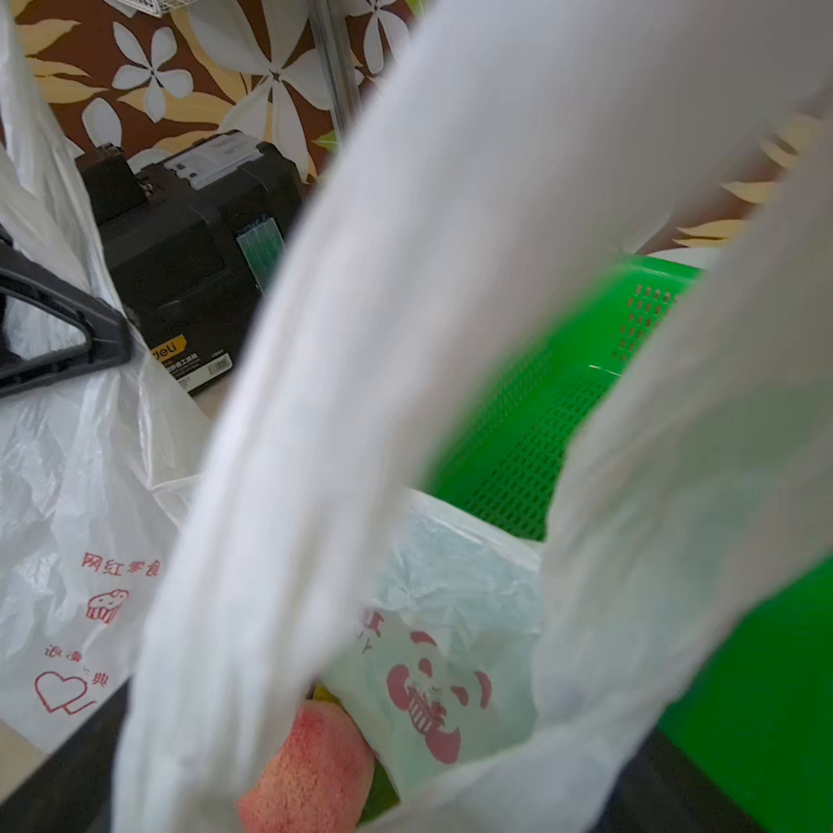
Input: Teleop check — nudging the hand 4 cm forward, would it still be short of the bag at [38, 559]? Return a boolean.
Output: true
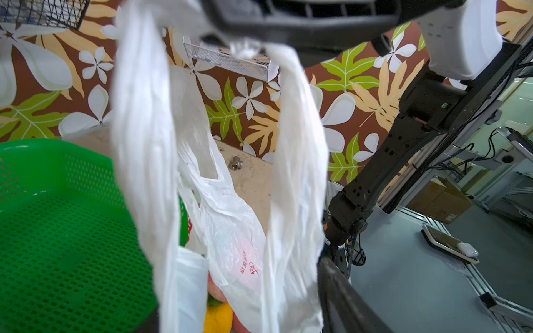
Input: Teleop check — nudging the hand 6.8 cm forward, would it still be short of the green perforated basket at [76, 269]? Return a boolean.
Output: true
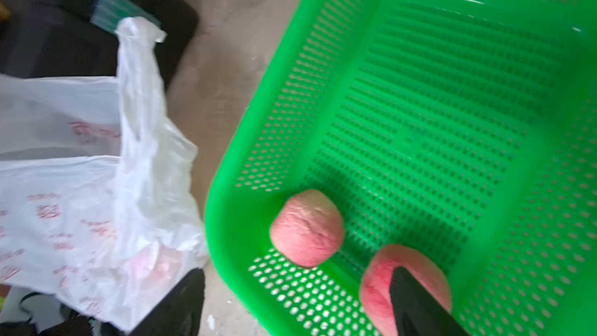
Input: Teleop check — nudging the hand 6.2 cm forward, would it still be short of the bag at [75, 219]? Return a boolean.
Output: true
